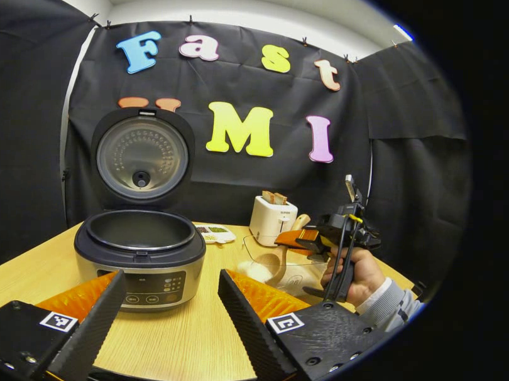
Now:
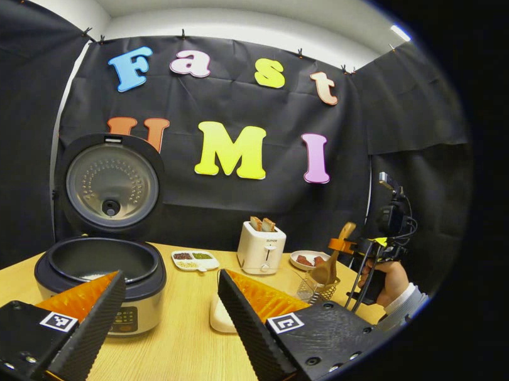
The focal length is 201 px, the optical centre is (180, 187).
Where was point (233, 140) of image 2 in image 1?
[242, 119]
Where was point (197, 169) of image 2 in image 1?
[208, 146]
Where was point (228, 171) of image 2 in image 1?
[238, 149]
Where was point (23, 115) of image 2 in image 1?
[32, 98]
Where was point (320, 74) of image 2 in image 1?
[324, 61]
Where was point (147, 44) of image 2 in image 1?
[155, 28]
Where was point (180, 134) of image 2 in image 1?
[191, 113]
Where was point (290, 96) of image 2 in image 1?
[295, 80]
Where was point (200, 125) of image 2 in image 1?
[210, 105]
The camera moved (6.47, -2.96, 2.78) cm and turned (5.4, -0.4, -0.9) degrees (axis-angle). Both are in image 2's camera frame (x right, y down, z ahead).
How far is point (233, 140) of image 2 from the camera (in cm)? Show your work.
Match in image 1: (242, 119)
Lens distortion: too large to triangulate
Depth by eye ≈ 87.0 cm
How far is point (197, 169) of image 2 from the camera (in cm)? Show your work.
Match in image 1: (208, 146)
Lens distortion: too large to triangulate
Depth by eye ≈ 87.9 cm
